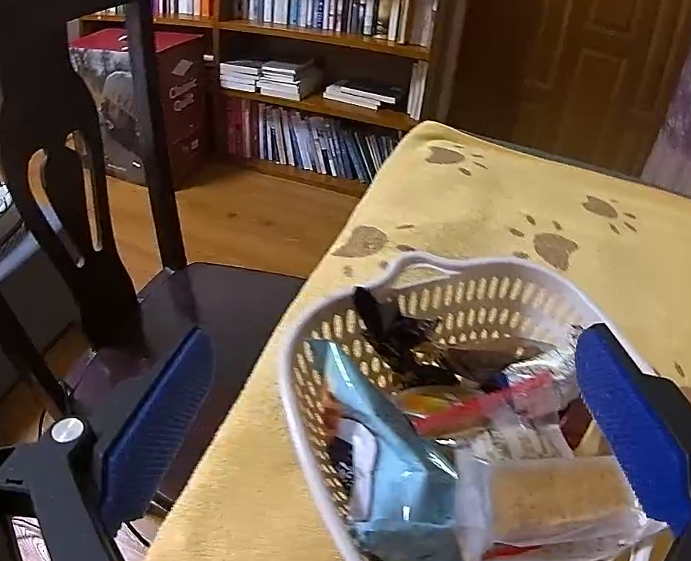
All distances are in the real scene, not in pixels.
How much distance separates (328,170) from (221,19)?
70.8cm

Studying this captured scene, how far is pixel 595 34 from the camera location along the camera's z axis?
1293mm

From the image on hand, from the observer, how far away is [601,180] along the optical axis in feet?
1.516

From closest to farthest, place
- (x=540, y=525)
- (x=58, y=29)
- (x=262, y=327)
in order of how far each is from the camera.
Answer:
(x=540, y=525) < (x=58, y=29) < (x=262, y=327)

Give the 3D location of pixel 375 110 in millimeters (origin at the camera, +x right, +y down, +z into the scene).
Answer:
(99, -578, 1550)

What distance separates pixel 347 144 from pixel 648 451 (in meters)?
1.699

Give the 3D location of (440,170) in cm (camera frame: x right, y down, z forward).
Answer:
(8.7, -10.0, 42.3)

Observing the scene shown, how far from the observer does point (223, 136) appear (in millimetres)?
1805

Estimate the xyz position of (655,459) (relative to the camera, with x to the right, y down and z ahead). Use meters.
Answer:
(0.055, 0.036, 0.070)

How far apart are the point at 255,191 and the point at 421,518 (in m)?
1.687

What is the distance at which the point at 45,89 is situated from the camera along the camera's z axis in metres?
0.429

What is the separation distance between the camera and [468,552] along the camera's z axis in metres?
0.136

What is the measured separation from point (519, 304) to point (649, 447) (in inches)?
7.40

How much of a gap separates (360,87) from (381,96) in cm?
9.5

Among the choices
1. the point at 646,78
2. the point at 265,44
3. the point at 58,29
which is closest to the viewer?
the point at 58,29

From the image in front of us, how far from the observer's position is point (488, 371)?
0.205 metres

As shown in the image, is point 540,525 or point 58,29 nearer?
point 540,525

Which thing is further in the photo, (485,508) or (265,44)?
(265,44)

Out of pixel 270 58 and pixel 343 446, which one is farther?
pixel 270 58

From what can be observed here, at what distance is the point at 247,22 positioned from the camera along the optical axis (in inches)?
59.04

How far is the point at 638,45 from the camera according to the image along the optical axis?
1.257m

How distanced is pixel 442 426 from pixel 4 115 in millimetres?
503

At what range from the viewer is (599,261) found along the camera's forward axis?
1.172 ft
